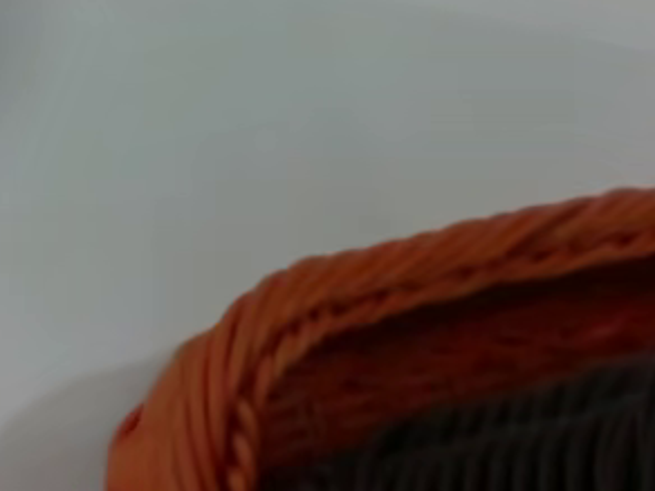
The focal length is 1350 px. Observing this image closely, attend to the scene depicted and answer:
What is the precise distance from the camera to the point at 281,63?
337mm

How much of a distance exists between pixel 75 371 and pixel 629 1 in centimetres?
20.2

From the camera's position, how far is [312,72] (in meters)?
0.342

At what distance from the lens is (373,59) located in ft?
1.158

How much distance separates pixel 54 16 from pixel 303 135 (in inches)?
2.78

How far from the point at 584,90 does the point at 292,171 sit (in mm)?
103

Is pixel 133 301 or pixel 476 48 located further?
pixel 476 48

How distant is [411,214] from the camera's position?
0.361 metres

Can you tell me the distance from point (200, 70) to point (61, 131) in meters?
0.039

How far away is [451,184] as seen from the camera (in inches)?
14.50

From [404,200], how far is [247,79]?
5.7cm

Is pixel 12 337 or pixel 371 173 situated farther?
pixel 371 173

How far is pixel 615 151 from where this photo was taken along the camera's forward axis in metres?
0.403

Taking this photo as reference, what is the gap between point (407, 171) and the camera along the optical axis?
1.180ft

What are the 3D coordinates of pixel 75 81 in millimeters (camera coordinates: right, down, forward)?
(-57, -37, 306)

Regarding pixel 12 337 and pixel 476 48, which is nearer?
pixel 12 337

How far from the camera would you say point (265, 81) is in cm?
33.4

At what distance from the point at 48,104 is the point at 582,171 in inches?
6.50

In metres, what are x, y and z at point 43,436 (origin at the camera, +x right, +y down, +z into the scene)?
(-0.064, 0.043, 0.302)

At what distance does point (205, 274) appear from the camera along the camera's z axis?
0.325 meters

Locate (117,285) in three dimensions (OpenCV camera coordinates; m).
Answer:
(-0.048, 0.009, 0.312)
